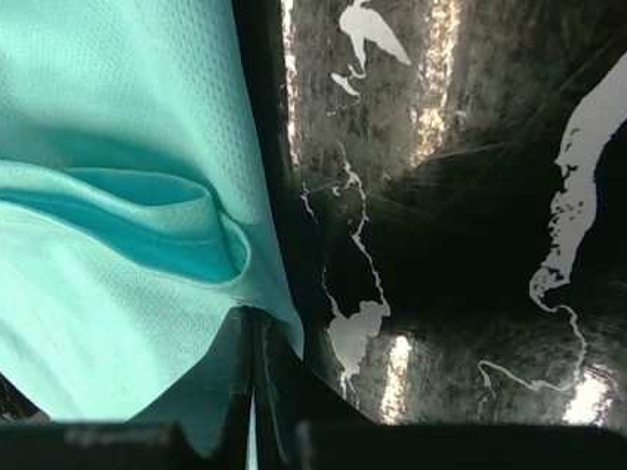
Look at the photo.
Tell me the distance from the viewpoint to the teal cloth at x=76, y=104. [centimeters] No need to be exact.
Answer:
14 centimeters
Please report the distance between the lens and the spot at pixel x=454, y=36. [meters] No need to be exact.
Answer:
0.09 meters
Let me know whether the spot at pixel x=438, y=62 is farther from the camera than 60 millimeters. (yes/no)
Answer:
yes
